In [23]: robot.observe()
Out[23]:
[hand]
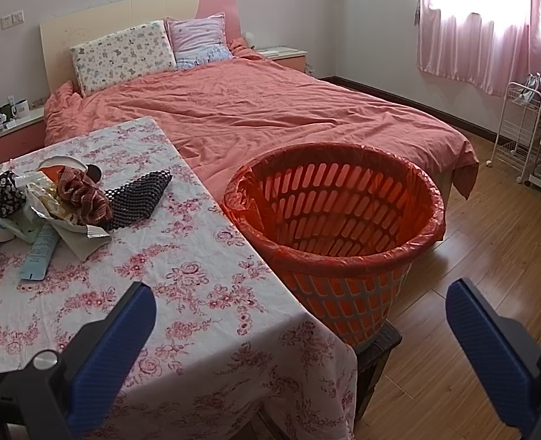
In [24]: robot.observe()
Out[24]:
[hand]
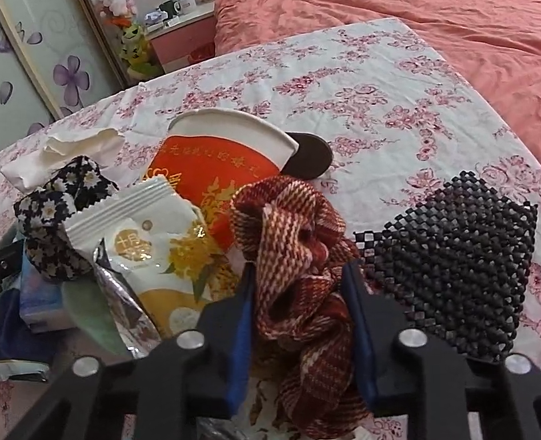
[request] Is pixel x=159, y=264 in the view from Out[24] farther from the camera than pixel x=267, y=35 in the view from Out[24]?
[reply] No.
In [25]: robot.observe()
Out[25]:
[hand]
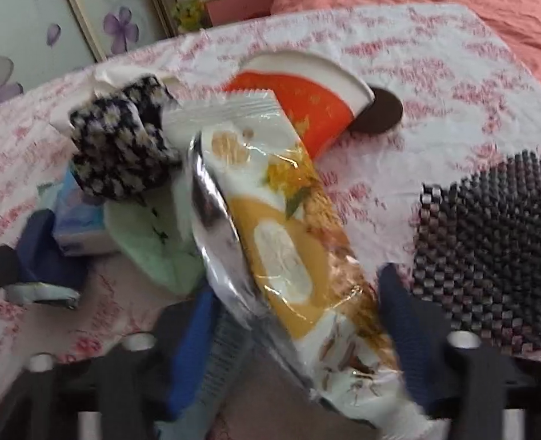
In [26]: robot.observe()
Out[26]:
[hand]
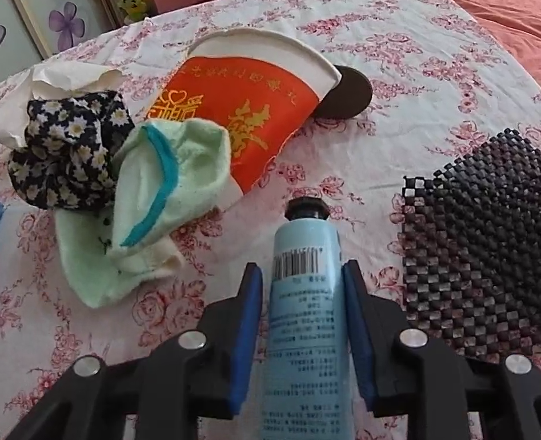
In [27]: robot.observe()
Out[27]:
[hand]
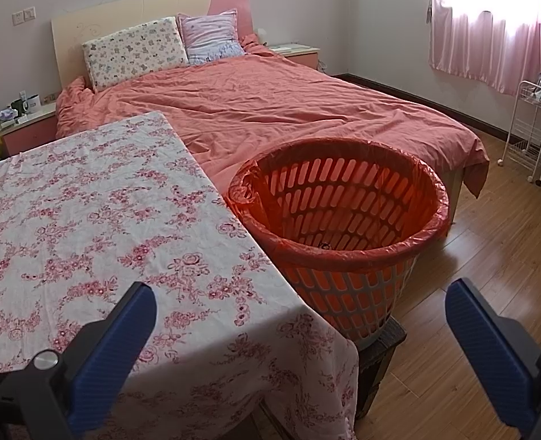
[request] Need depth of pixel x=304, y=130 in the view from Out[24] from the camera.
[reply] 24.8 cm.
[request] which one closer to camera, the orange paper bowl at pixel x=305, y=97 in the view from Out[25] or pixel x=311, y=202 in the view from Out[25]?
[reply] Pixel x=311, y=202 in the view from Out[25].
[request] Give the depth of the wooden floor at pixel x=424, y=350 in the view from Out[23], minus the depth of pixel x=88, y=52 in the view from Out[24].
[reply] -79.9 cm.
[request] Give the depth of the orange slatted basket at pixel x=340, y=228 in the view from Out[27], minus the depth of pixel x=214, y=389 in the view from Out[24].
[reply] 55.4 cm.
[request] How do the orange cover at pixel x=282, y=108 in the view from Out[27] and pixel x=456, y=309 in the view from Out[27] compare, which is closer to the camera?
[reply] Pixel x=456, y=309 in the view from Out[27].
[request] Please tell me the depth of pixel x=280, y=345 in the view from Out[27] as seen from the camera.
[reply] 29.8 cm.
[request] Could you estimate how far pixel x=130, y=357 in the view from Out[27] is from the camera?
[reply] 9.4 cm.
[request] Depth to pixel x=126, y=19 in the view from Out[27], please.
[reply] 199.2 cm.
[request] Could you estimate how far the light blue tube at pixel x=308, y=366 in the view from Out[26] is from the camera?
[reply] 9.1 cm.
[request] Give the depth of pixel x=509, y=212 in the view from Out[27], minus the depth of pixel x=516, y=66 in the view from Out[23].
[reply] -22.6 cm.
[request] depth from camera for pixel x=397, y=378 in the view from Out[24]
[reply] 7.0 cm.
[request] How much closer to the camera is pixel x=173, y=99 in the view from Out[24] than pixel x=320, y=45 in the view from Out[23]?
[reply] 274.2 cm.
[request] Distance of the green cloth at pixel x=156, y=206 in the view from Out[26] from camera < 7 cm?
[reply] No.
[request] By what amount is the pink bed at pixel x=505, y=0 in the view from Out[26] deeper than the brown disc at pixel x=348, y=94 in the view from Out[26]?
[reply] 61.0 cm.
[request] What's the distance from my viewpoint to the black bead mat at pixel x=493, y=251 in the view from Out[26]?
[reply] 12.1 cm.
